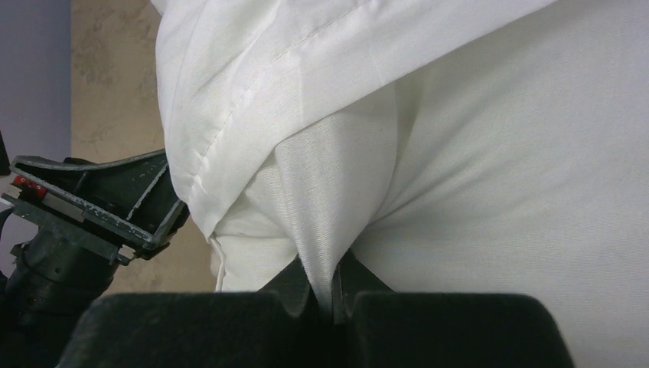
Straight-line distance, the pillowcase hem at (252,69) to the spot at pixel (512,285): 146 millimeters.
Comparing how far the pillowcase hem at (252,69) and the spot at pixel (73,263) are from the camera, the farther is the spot at pixel (73,263).
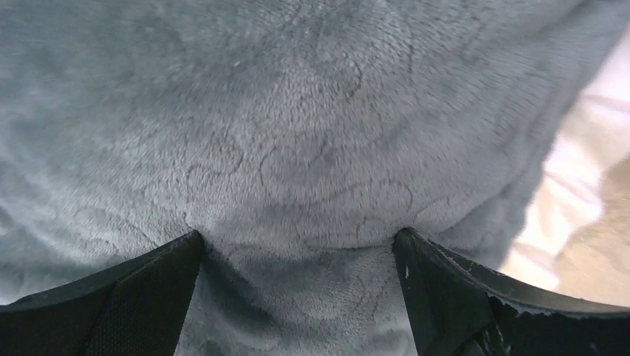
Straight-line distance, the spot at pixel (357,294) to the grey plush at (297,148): 76 millimeters.
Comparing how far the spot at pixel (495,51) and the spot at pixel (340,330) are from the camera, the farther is the spot at pixel (340,330).
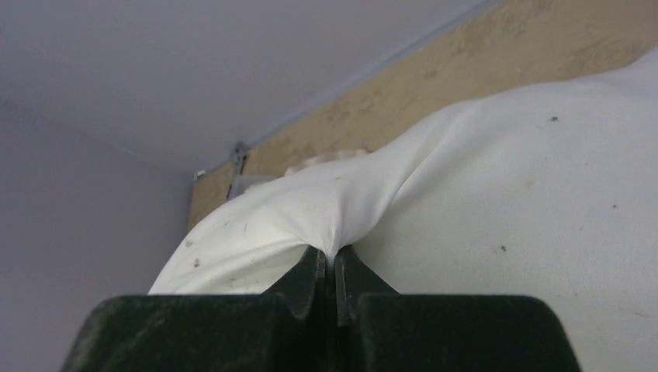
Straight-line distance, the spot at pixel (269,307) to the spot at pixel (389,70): 643 millimeters.
